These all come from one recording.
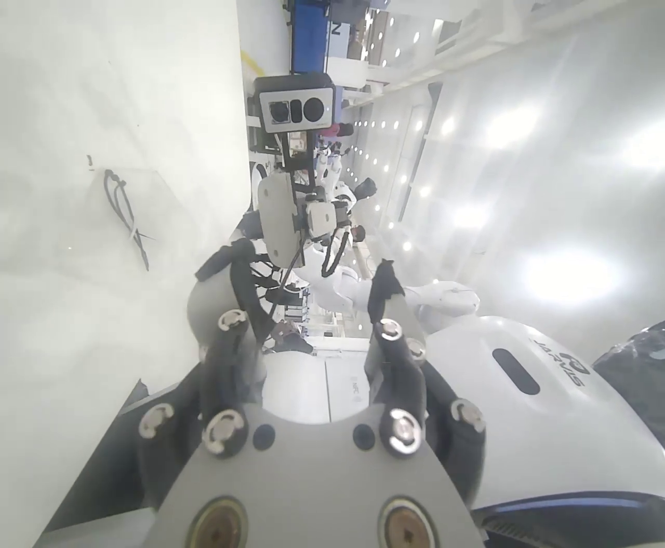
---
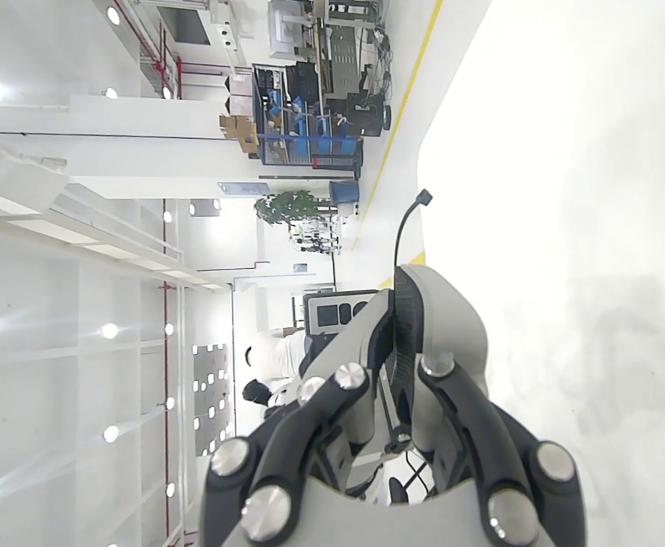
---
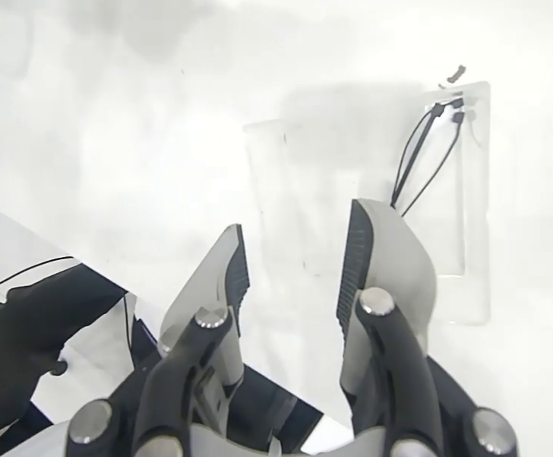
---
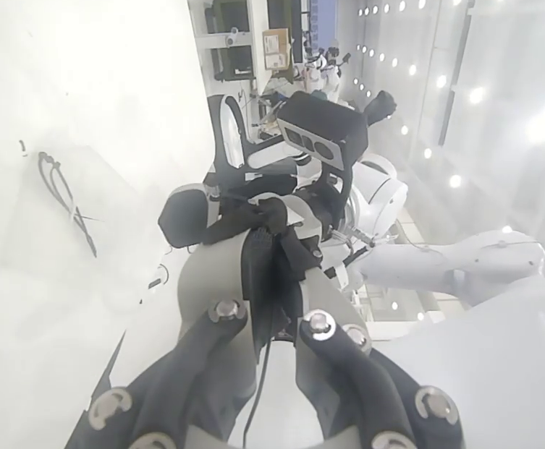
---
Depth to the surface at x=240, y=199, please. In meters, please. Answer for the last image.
0.28 m

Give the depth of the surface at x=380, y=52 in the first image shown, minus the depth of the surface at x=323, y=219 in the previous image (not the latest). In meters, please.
4.98 m

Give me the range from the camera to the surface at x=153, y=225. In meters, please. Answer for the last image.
0.45 m

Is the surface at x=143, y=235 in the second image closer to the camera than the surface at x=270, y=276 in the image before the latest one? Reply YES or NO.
NO

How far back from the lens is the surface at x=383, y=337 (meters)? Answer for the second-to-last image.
0.08 m

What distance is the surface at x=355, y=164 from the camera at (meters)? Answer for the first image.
6.48 m

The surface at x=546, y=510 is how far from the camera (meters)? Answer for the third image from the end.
0.05 m

